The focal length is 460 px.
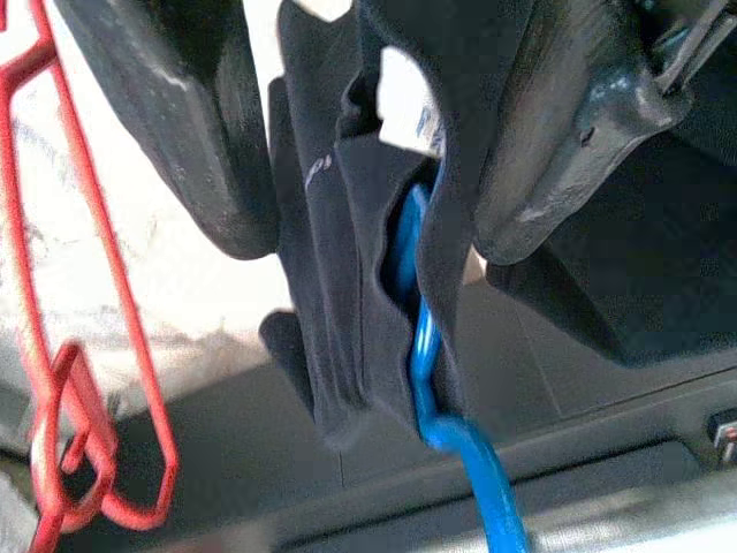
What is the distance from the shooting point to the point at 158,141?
6.2cm

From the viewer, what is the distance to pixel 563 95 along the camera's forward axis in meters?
0.061

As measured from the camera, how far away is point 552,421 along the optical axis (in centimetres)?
71.0

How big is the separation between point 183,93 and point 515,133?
0.163 ft

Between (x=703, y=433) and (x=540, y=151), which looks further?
(x=703, y=433)

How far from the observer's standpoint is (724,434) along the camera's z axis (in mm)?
680

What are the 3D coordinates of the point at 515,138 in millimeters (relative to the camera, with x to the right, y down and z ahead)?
(24, -23, 74)

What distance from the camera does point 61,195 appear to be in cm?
87.4

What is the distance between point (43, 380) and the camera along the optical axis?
0.713 ft

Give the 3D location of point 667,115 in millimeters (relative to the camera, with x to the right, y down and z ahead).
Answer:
(38, -21, 57)

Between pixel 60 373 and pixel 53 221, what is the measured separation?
2.729 ft

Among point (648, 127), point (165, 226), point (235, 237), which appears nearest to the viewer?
point (648, 127)

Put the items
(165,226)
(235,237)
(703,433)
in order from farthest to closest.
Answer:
(165,226)
(703,433)
(235,237)

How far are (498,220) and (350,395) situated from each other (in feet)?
0.291

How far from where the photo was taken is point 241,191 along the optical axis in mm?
73

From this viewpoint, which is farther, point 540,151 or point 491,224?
point 491,224

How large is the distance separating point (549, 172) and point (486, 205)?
24 mm

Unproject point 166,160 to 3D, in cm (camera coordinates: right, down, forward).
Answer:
(-2.9, -1.8, 6.6)

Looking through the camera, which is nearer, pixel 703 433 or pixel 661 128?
pixel 661 128

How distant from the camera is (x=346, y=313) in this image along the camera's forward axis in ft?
0.474

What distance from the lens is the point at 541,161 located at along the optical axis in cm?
6.8

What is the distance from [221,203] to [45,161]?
37.93 inches

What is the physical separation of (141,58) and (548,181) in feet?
0.189
